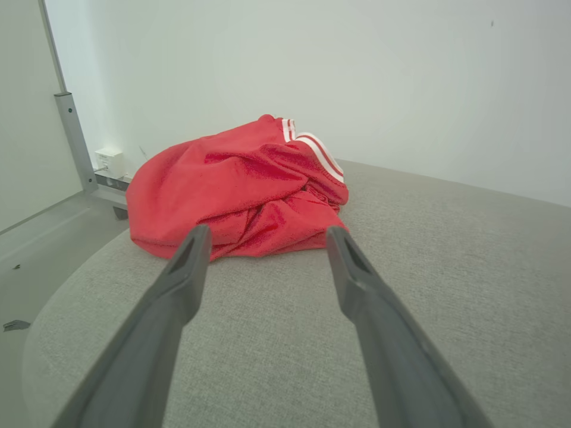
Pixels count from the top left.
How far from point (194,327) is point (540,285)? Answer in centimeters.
31.2cm.
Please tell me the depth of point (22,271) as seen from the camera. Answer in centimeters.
67.7cm.
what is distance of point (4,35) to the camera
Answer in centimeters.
60.2cm.
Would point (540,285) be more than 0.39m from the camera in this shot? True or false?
False.
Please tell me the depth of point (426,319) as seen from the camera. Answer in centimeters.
23.9cm.
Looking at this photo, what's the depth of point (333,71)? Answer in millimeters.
664mm.
